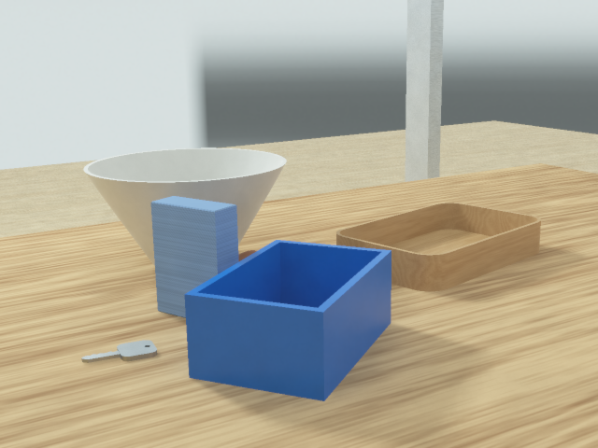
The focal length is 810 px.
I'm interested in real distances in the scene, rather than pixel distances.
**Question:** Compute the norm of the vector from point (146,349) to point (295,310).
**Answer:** 13.1 cm

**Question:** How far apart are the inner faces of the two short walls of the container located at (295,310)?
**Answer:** 12.3 cm

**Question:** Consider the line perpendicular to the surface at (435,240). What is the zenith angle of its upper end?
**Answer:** 0°

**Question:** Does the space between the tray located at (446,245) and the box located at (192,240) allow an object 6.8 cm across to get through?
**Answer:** Yes

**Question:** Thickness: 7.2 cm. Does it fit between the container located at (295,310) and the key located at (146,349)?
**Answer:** No

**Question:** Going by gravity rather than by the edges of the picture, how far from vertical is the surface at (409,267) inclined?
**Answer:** 0°

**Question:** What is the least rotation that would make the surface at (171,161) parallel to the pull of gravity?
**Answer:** 30°

